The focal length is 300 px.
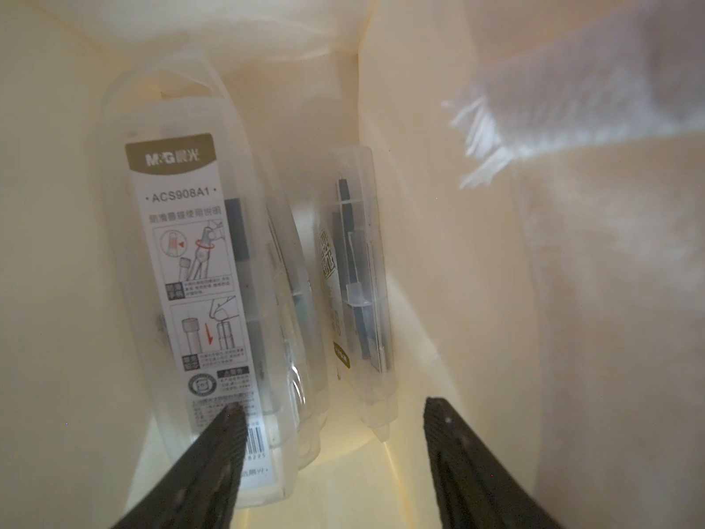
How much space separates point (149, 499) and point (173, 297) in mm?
45

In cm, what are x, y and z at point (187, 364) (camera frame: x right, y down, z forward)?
(-5.2, 2.9, 9.0)

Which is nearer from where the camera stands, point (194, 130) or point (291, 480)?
point (194, 130)

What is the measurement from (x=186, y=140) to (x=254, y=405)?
0.257ft

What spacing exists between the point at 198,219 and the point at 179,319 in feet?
0.096

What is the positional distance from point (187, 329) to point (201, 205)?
36 mm

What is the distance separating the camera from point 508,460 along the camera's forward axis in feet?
0.272

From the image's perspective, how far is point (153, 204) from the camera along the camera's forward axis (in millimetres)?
79

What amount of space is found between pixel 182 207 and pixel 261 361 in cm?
5.0

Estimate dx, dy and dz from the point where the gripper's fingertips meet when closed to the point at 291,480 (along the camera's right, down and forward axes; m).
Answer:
(-0.016, 0.027, 0.014)

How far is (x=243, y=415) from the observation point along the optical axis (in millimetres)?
93

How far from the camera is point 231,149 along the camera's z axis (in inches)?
3.17

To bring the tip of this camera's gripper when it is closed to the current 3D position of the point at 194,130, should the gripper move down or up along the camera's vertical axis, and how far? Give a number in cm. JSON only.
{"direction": "up", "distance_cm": 8.2}

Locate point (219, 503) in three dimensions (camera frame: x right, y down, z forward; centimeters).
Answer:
(-3.6, 6.0, 7.8)

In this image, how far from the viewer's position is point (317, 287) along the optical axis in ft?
0.569

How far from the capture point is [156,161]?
7.7cm

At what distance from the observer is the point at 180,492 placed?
0.061 m

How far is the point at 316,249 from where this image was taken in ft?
0.551

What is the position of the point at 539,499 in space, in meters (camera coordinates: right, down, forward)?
(0.053, 0.062, 0.090)

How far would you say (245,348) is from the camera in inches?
3.61
